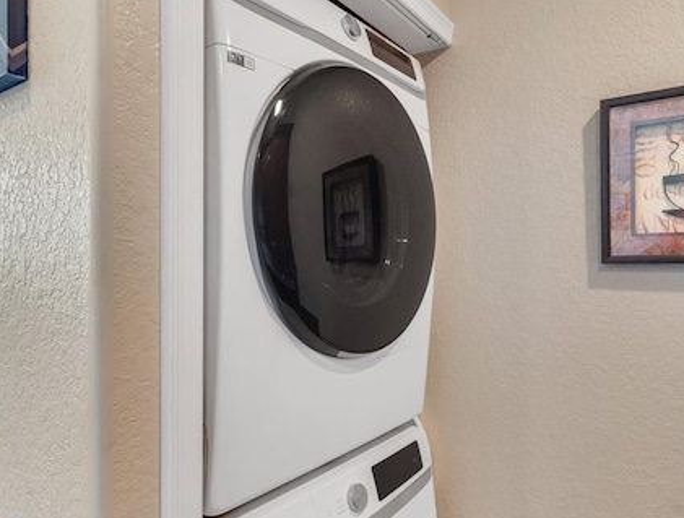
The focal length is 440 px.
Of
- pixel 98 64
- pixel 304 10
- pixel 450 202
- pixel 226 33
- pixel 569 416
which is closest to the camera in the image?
pixel 98 64

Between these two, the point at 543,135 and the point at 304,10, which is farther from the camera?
the point at 543,135

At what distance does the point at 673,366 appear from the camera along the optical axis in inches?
36.3

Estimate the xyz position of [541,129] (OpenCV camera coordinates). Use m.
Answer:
(0.55, -0.36, 1.11)

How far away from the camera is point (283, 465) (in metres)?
0.75

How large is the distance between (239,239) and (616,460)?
41.3 inches

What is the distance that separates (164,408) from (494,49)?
119cm

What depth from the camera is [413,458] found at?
105cm

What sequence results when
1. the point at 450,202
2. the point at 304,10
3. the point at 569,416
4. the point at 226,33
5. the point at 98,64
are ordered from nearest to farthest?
the point at 98,64, the point at 226,33, the point at 304,10, the point at 569,416, the point at 450,202

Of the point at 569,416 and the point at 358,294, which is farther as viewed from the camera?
the point at 569,416

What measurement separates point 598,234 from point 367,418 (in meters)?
0.73

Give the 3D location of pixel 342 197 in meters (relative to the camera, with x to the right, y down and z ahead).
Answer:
(0.01, -0.11, 0.79)

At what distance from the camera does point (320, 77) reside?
77 cm

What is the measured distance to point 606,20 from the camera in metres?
1.00

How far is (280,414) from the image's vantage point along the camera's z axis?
2.40 feet

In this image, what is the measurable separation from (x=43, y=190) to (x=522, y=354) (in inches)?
42.9

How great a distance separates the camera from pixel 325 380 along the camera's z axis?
2.64 ft

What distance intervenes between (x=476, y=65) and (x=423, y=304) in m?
0.74

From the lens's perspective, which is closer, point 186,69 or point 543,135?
point 186,69

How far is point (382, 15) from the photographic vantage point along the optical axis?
1097mm

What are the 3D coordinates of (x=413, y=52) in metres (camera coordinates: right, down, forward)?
(0.24, -0.66, 1.35)

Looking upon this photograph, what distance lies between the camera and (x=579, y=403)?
3.49 ft

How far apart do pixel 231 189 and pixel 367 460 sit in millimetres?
635
